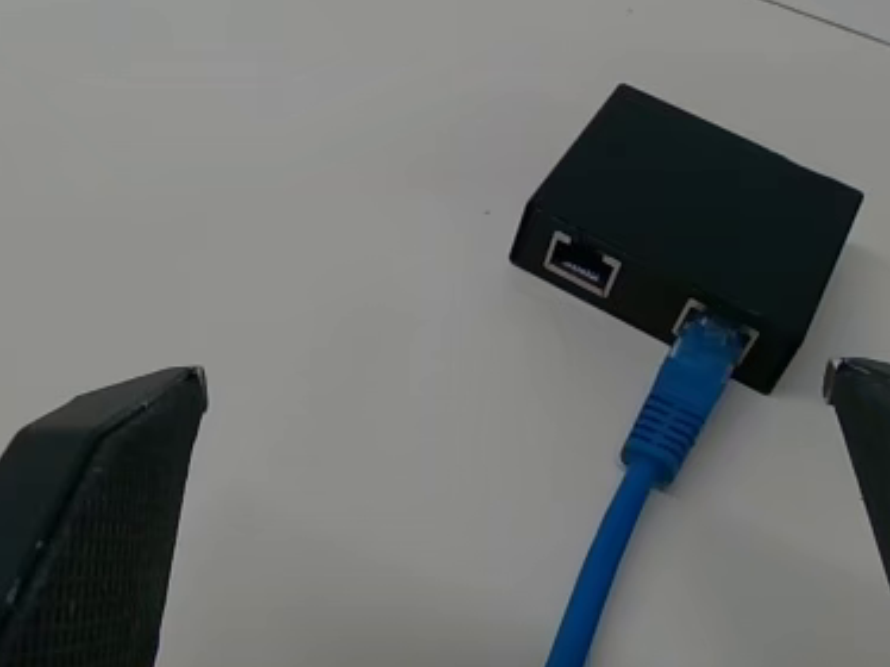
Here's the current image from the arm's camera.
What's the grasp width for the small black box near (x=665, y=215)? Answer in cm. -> 5.6
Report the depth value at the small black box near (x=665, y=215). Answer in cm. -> 18.4
